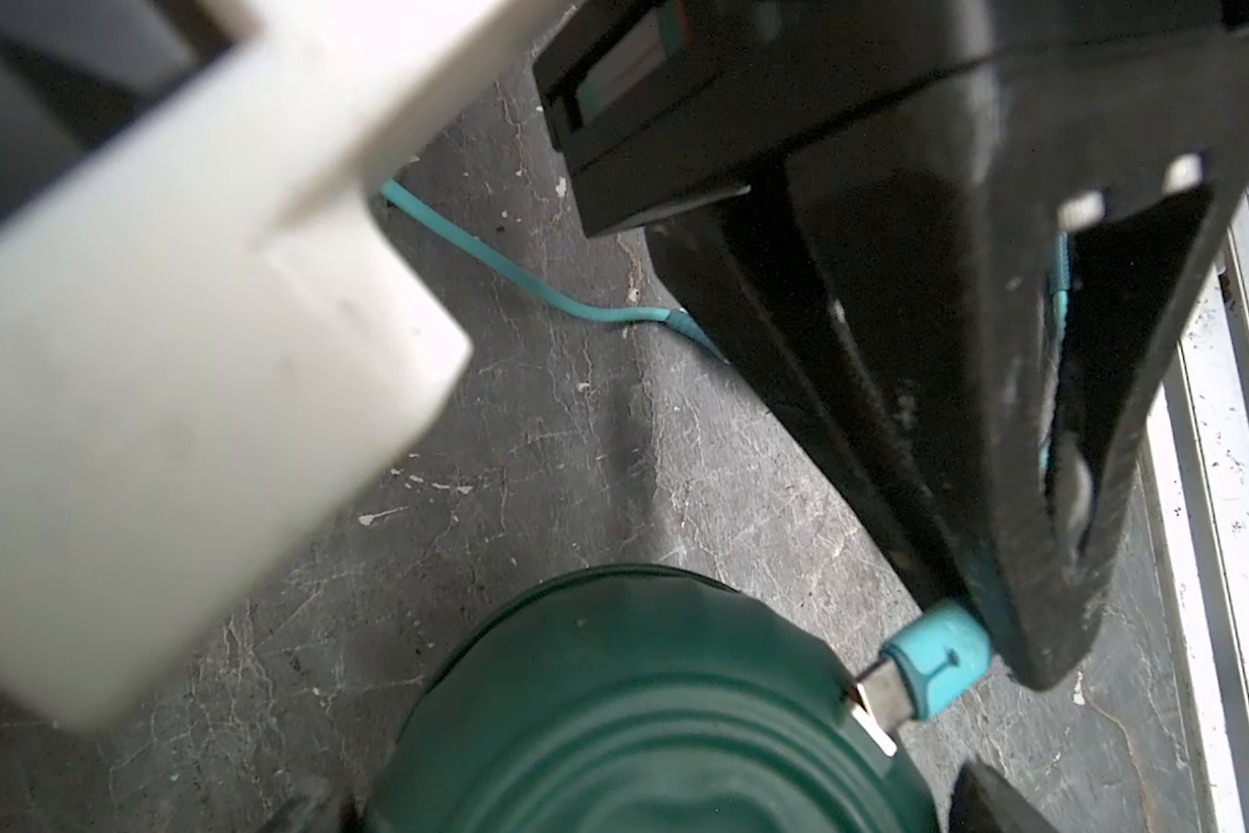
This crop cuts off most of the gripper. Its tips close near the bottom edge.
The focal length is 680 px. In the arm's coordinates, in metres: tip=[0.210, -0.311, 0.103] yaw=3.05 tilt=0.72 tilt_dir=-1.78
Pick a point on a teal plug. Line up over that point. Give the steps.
Teal plug: pixel (938, 658)
Going straight down, the gripper lands at: (651, 817)
Offset right in the image ≈ 0.037 m
Offset up in the image ≈ 0.020 m
Image right, in the arm's axes = (cos(yaw), sin(yaw)) = (cos(3.05), sin(3.05)) = (-0.996, 0.091)
Image up, in the arm's axes = (-sin(yaw), cos(yaw)) = (-0.091, -0.996)
Move = offset right × image right + offset up × image up = 0.037 × (-0.996, 0.091) + 0.020 × (-0.091, -0.996) = (-0.039, -0.017) m
New position = tip + move = (0.210, -0.311) + (-0.039, -0.017) = (0.171, -0.328) m
Length of the move = √((-0.039)² + (-0.017)²) = 0.043 m
Lined up to begin with (within 0.02 m)? 0.043 ≥ 0.02, so no
